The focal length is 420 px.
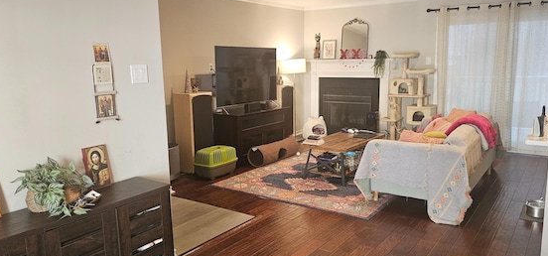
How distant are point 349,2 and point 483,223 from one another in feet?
15.4

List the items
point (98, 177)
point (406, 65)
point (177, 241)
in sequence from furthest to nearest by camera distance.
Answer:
1. point (406, 65)
2. point (177, 241)
3. point (98, 177)

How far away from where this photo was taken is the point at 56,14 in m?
2.21

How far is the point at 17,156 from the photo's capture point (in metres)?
2.12

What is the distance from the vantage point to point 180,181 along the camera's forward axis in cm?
513

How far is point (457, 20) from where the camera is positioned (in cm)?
637

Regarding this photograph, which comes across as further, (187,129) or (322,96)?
(322,96)

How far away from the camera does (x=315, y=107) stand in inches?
309

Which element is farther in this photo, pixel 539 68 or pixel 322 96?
pixel 322 96

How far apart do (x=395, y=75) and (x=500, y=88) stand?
5.14 feet

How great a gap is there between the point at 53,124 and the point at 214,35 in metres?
4.00

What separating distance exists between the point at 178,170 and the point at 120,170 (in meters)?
2.61

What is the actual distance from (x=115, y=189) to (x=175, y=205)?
1811mm

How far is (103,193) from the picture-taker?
234 centimetres

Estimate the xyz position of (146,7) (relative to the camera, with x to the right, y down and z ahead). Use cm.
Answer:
(-79, -75, 265)

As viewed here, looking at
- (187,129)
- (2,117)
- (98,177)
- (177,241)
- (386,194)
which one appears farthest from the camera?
(187,129)

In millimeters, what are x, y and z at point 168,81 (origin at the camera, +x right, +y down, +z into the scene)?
(-1319, -575, 5301)

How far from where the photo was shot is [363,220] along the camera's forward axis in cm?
373

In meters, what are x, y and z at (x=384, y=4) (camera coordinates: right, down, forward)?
(1.82, -2.03, 7.00)

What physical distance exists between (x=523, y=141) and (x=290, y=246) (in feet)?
14.9

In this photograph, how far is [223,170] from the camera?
526cm

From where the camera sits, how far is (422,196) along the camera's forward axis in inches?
148
